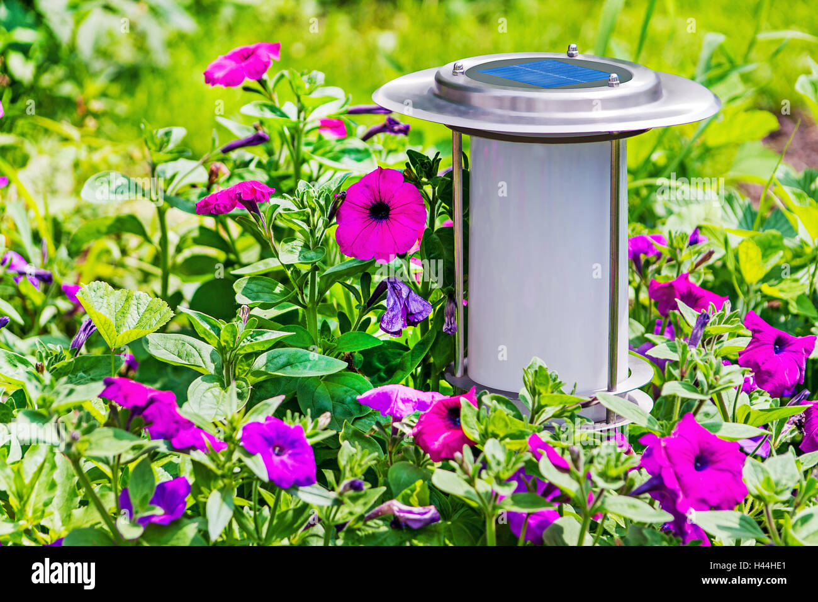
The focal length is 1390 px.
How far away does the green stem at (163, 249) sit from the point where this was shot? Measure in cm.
102.2 cm
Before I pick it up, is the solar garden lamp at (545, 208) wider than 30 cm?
no
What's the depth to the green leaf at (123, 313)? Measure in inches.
31.3 in
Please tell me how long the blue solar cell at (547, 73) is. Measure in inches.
3.0 in
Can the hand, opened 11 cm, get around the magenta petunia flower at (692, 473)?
yes
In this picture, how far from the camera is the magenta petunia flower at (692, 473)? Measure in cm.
71.3 cm
